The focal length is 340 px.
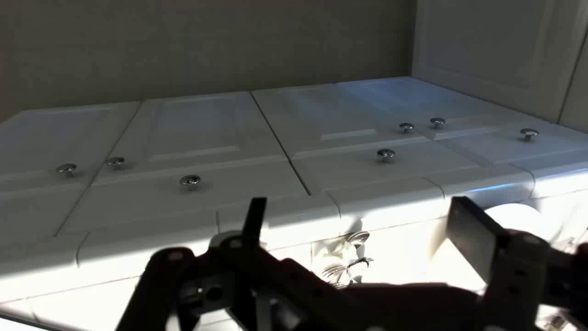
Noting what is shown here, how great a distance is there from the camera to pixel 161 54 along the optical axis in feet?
3.484

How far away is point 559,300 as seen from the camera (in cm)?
11.5

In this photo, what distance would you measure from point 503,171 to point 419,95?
1.728ft

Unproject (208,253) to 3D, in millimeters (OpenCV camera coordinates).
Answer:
(-31, 30, 119)

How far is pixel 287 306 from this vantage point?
0.277ft

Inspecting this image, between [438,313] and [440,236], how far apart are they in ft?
1.492

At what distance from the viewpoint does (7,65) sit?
0.981 metres

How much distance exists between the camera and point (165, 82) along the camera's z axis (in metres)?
1.096

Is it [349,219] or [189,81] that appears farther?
[189,81]

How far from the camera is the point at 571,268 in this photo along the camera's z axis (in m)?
0.110

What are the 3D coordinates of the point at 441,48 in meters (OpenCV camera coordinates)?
(0.467, -0.385, 1.086)

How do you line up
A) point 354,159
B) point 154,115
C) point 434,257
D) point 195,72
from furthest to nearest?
point 195,72, point 154,115, point 354,159, point 434,257

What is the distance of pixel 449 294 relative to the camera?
3.67 inches

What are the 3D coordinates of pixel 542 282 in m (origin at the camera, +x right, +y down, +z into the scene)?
(0.065, 0.030, 0.089)

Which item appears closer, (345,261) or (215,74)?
(345,261)

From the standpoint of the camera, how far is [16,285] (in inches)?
15.05

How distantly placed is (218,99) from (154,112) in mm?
195

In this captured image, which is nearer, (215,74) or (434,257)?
(434,257)

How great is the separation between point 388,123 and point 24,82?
1059mm

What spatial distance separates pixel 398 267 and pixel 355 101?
573mm

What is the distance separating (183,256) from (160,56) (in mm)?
1102

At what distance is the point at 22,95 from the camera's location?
1016 mm

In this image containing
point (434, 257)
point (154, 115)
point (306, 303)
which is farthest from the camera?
point (154, 115)
